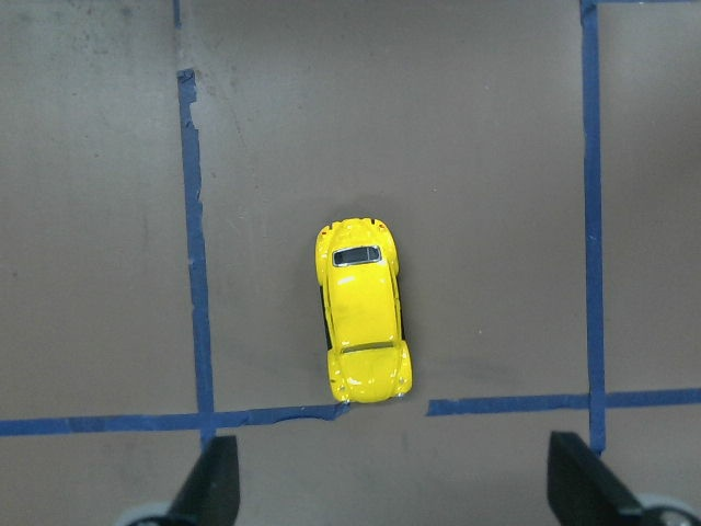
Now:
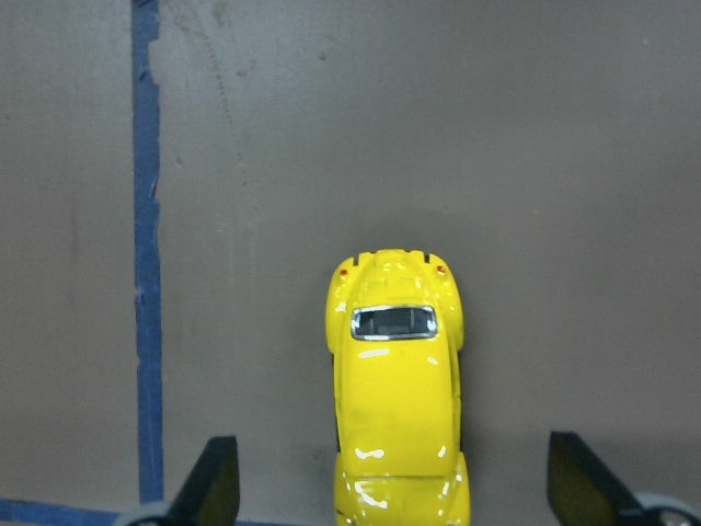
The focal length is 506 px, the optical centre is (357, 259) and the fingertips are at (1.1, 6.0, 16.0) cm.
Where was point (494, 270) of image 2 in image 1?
[413, 226]
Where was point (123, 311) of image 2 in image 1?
[180, 275]
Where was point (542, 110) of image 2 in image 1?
[432, 130]
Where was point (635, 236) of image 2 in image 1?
[492, 199]
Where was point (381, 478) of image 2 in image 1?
[357, 350]
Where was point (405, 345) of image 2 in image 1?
[364, 267]
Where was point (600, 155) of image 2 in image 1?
[468, 154]
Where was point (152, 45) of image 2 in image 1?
[192, 105]
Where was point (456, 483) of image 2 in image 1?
[402, 357]
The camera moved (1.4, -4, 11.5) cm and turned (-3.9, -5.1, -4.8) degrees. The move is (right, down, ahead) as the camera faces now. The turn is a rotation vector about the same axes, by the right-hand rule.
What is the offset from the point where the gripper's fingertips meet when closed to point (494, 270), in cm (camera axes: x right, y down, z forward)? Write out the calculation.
Same point in image 1: (413, 226)
Lens distortion: small
Corrected for the turn = (413, 226) rotated by (3.9, 5.1, 4.8) degrees = (464, 197)
Parallax in y = 197 − 270 = -73 px
Pixels from centre = 197 − 259 = -62 px
Depth = (focal length × move down − pixels from centre × move ahead) ÷ parallax = (506 × (-4) − (-62) × 11.5) ÷ (-73) = (-2024 − (-713)) ÷ (-73) = -1311 ÷ (-73) = 18.0 cm
Right of the camera = (x − centre x) × depth ÷ focal length = (494 − 357) × 18.0 ÷ 506 = 4.9 cm
Down from the camera = (y − centre y) × depth ÷ focal length = (270 − 259) × 18.0 ÷ 506 = 0.4 cm
Offset = (right, down, depth) − fingertips = (4.9, 0.4, 18.0) − (1.1, 6.0, 16.0) = (3.8, -5.6, 2.0) cm
If I closed now, would that point be between the fingertips? no
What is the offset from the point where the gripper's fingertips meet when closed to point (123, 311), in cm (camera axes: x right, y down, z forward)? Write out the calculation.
Same point in image 1: (180, 275)
Lens distortion: small
Corrected for the turn = (180, 275) rotated by (3.9, 5.1, 4.8) degrees = (230, 228)
Parallax in x = 230 − 123 = 107 px
Pixels from centre = 230 − 357 = -127 px
Depth = (focal length × move right − pixels from centre × move ahead) ÷ parallax = (506 × 1.4 − (-127) × 11.5) ÷ 107 = (708.4 − (-1460.5)) ÷ 107 = 2168.9 ÷ 107 = 20.3 cm
Right of the camera = (x − centre x) × depth ÷ focal length = (123 − 357) × 20.3 ÷ 506 = -9.4 cm
Down from the camera = (y − centre y) × depth ÷ focal length = (311 − 259) × 20.3 ÷ 506 = 2.1 cm
Offset = (right, down, depth) − fingertips = (-9.4, 2.1, 20.3) − (1.1, 6.0, 16.0) = (-10.5, -3.9, 4.3) cm
If I closed now, would that point be between the fingertips? no
